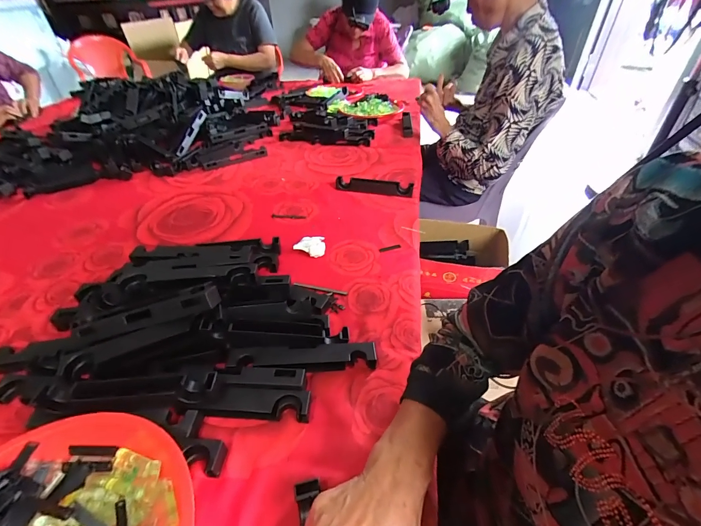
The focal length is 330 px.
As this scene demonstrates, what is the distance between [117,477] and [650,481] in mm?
427

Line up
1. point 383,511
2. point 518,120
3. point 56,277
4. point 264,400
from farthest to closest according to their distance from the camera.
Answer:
point 518,120 > point 56,277 > point 264,400 > point 383,511

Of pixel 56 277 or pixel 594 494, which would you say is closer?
pixel 594 494

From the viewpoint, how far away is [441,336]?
36.9cm

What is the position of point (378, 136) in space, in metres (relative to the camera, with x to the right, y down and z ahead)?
(0.097, -0.436, 1.130)

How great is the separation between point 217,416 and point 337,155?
855 millimetres

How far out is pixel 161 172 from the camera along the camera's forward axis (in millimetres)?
966

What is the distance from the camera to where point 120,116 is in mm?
1062

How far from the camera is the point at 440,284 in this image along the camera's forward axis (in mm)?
1005

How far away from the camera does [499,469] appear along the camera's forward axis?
0.309 metres

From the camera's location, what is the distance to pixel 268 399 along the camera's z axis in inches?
15.40

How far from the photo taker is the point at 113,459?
32.6cm

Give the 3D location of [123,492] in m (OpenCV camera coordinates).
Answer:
(-0.217, 0.219, 0.314)

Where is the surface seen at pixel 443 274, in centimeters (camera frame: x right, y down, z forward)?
(27.7, 3.5, 97.8)

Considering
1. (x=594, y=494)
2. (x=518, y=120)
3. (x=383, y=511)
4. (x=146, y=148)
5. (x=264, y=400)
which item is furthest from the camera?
(x=146, y=148)

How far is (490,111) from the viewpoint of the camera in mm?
952

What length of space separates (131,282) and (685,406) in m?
0.589

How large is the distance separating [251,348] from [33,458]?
8.86 inches

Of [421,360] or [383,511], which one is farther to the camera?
[421,360]

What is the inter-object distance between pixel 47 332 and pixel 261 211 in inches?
17.68

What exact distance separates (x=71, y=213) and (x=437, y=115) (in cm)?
107.4

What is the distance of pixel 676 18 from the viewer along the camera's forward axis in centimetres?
144.6
